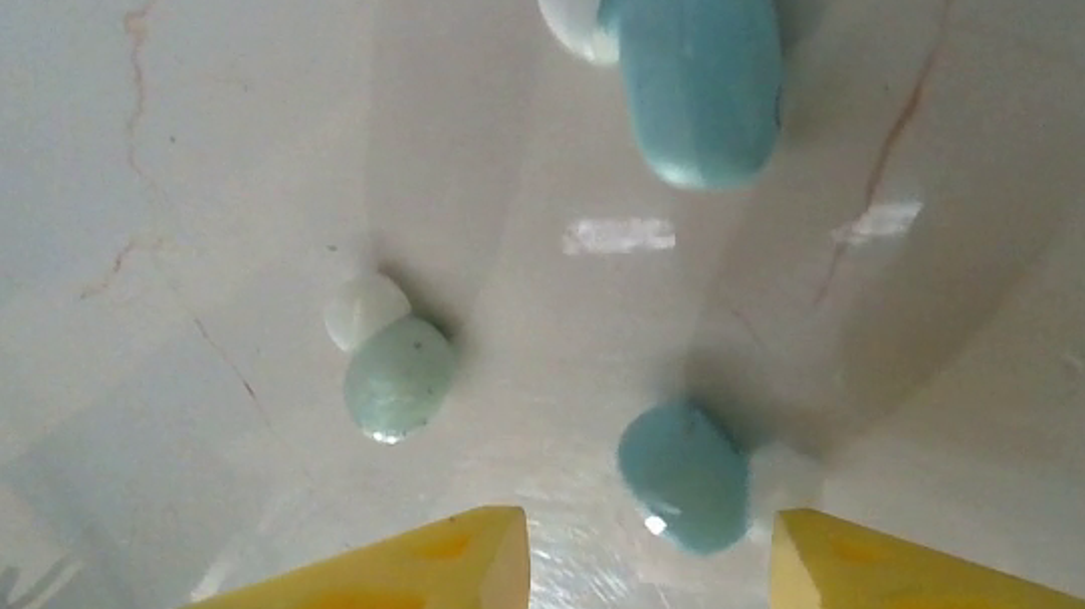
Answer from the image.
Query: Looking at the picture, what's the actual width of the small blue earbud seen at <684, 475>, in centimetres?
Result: 1.6 cm.
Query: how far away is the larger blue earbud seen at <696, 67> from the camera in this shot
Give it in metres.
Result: 0.068 m.
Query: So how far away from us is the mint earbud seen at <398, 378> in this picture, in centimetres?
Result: 11.4 cm.
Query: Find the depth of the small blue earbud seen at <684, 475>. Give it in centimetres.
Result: 10.3 cm.
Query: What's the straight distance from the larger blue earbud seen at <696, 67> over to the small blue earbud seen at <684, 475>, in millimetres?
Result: 57 mm.
